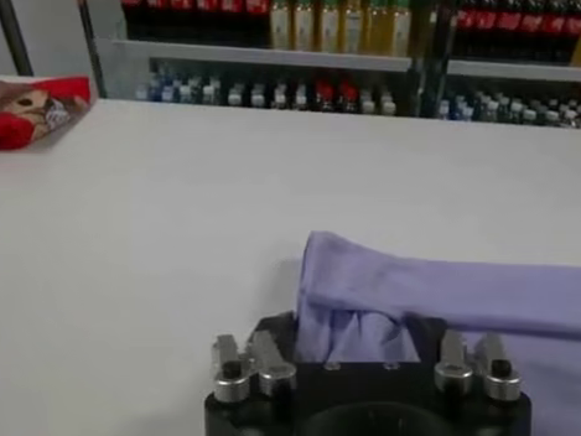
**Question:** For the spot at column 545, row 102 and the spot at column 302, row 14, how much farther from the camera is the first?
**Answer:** 0.23 metres.

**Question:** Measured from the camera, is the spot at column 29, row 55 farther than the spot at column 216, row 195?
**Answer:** Yes.

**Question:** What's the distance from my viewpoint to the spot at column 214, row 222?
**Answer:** 0.34 metres.

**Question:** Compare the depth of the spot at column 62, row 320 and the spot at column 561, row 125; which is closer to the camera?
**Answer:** The spot at column 62, row 320.

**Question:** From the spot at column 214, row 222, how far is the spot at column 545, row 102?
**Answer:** 1.56 metres.

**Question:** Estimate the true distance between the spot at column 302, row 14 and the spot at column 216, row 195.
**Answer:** 1.01 metres.

